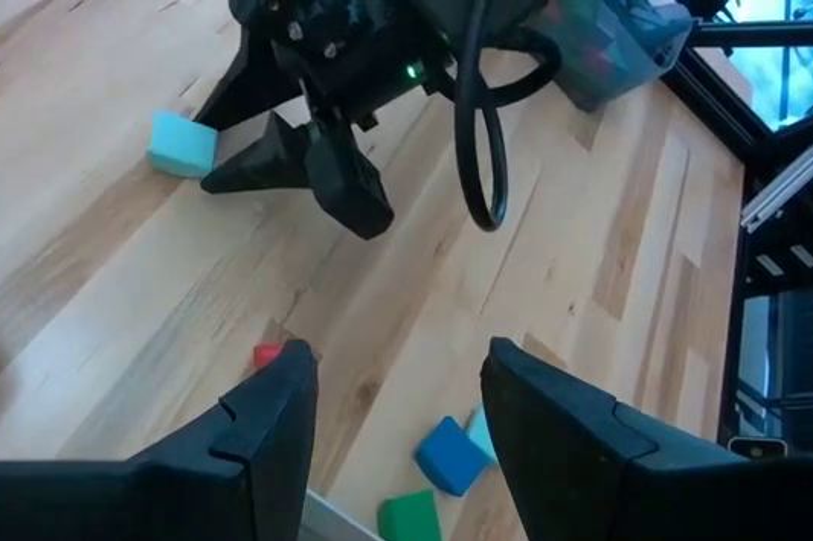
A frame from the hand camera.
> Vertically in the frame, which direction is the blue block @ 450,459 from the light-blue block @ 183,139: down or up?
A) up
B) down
B
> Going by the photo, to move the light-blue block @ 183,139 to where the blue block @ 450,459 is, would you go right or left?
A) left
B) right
B
